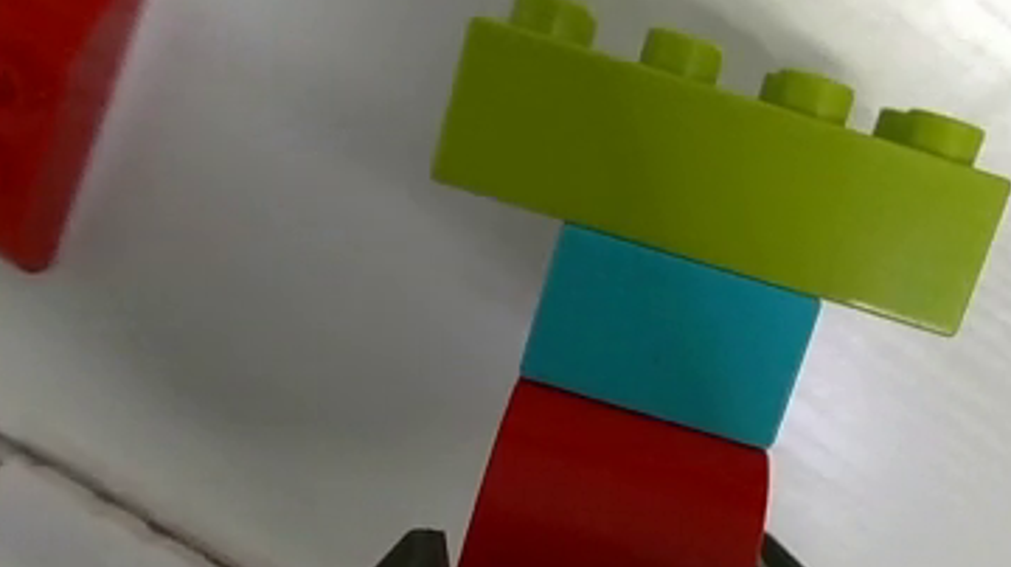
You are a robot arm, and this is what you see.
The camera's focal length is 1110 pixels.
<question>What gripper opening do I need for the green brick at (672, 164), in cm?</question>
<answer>1.9 cm</answer>
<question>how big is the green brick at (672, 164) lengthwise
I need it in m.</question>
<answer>0.063 m</answer>
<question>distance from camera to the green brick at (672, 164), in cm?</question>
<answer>12.4 cm</answer>
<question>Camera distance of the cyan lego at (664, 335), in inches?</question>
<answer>5.1 in</answer>
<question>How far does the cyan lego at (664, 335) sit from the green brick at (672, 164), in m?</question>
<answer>0.020 m</answer>
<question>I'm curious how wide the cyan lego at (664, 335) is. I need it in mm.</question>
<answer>19 mm</answer>
